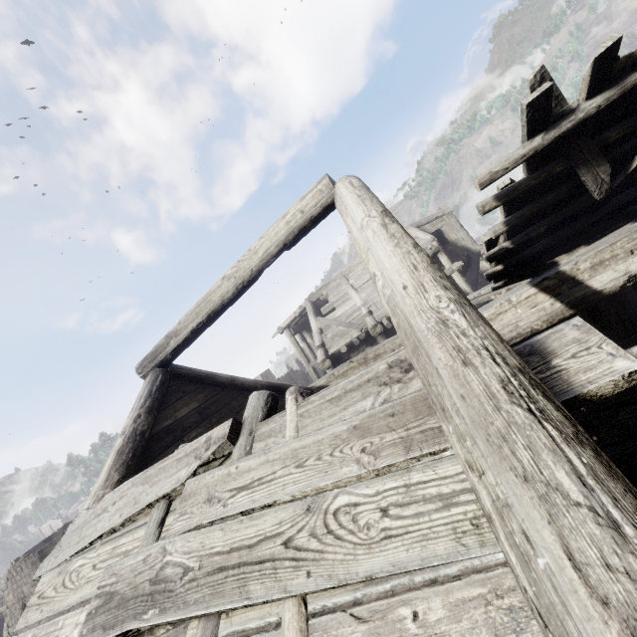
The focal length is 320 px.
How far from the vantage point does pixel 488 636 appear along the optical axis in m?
1.11

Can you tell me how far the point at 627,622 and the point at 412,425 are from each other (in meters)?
1.11

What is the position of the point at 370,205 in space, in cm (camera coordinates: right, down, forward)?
(54, -116, 327)

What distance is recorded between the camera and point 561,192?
556 centimetres

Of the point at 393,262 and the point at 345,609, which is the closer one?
the point at 345,609

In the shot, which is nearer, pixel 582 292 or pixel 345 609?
pixel 345 609

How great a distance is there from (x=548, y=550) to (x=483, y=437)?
1.21 feet

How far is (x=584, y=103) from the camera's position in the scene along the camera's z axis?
4.41m

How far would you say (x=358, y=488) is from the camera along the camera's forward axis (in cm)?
171

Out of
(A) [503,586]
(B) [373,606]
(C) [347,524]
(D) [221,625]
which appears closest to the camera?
(A) [503,586]

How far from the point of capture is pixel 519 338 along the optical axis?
6.02m

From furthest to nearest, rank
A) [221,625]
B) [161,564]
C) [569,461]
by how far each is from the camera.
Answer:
[161,564] > [221,625] > [569,461]

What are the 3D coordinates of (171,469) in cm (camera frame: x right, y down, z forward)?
(-132, 135, 286)

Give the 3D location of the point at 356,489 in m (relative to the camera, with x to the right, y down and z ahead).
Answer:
(0.21, 0.92, 1.71)

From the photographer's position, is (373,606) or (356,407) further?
(356,407)

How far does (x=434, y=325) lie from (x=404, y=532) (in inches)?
38.9

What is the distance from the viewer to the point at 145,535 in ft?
8.41

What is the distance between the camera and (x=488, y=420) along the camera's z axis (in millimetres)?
1235

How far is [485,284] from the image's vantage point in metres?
27.2

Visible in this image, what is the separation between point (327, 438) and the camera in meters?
2.12

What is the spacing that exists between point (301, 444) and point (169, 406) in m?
4.45

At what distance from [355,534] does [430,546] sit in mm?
357

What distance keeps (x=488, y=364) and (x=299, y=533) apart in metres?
1.29
